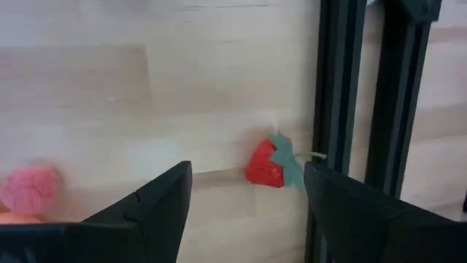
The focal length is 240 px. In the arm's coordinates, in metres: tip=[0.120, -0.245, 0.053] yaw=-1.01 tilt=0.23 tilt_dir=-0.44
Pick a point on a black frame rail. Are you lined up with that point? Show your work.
Black frame rail: pixel (332, 109)
Spot straight below the gripper: (229, 136)
Error right in the picture ≈ 0.071 m
Error up in the picture ≈ 0.021 m
Picture right, in the arm's axes = (cos(yaw), sin(yaw)) = (cos(-1.01), sin(-1.01)) = (0.532, -0.847)
Picture up, in the arm's axes = (-sin(yaw), cos(yaw)) = (0.847, 0.532)
Move = error right * picture right + error up * picture up = 0.071 * (0.532, -0.847) + 0.021 * (0.847, 0.532) = (0.056, -0.049) m
Target = tip + move = (0.120, -0.245) + (0.056, -0.049) = (0.176, -0.294) m
Length of the move = sqrt(0.056^2 + (-0.049)^2) = 0.074 m
Lined up (within 0.02 m)? 0.074 >= 0.02, so no
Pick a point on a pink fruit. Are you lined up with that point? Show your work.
Pink fruit: pixel (26, 191)
Spot straight below the gripper: (229, 136)
Error right in the picture ≈ -0.118 m
Error up in the picture ≈ -0.019 m
Picture right, in the arm's axes = (cos(yaw), sin(yaw)) = (cos(-1.01), sin(-1.01)) = (0.532, -0.847)
Picture up, in the arm's axes = (-sin(yaw), cos(yaw)) = (0.847, 0.532)
Move = error right * picture right + error up * picture up = -0.118 * (0.532, -0.847) + (-0.019) * (0.847, 0.532) = (-0.079, 0.090) m
Target = tip + move = (0.120, -0.245) + (-0.079, 0.090) = (0.041, -0.155) m
Length of the move = sqrt((-0.079)^2 + 0.090^2) = 0.120 m
Lined up (within 0.02 m)? 0.120 >= 0.02, so no
